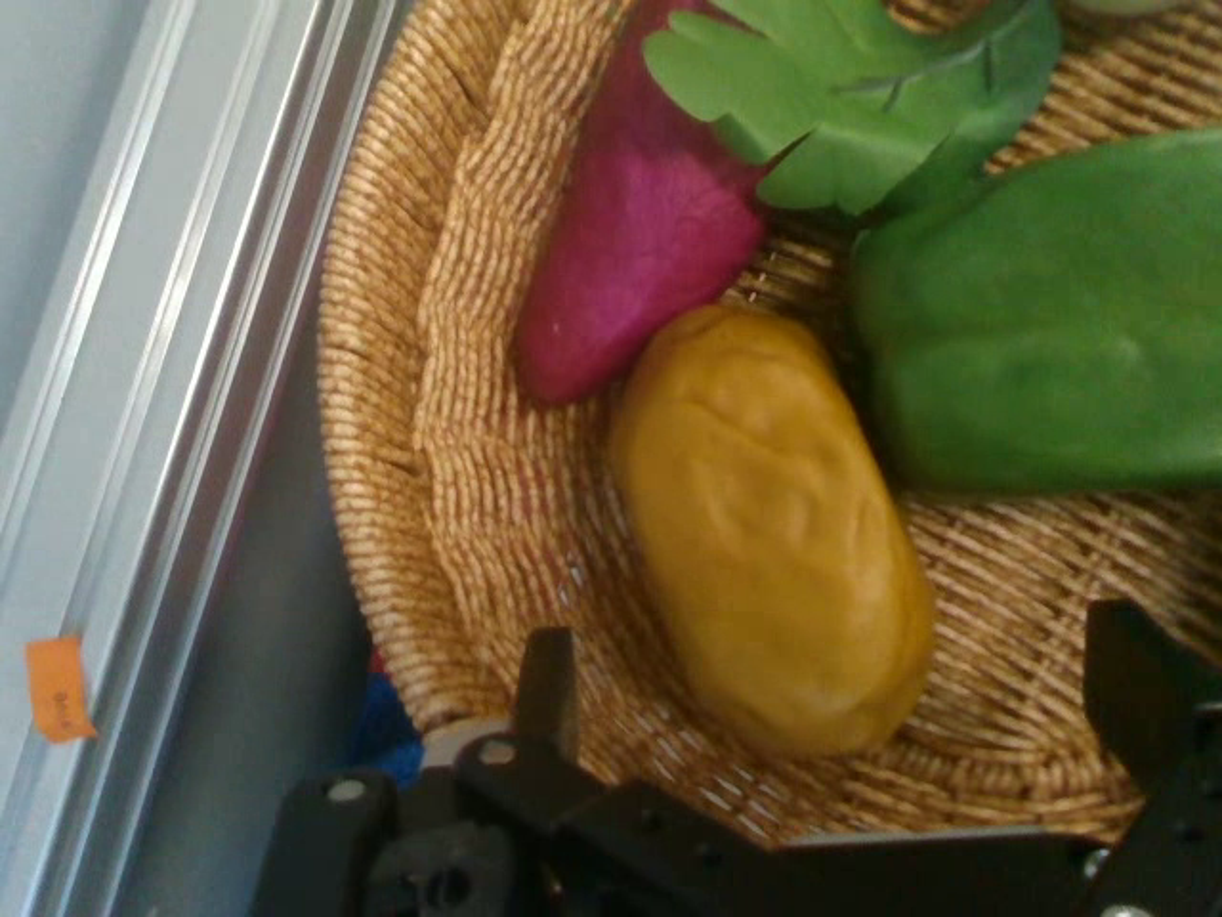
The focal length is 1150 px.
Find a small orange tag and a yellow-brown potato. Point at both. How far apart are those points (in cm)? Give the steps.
Small orange tag: at (60, 690), depth: about 36.6 cm
Yellow-brown potato: at (774, 526), depth: about 20.6 cm
Gap across the image: about 21.1 cm
Depth gap = 36.6 - 20.6 = 16.0 cm
Distance = sqrt(gap across the image^2 + depth gap^2) = sqrt(21.1^2 + 16.0^2) = 26.5 cm
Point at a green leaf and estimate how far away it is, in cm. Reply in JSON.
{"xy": [858, 98], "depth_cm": 23.1}
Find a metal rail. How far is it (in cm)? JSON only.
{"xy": [174, 423], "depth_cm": 37.0}
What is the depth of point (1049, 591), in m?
0.252
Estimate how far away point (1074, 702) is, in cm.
24.7
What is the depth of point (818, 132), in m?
0.221
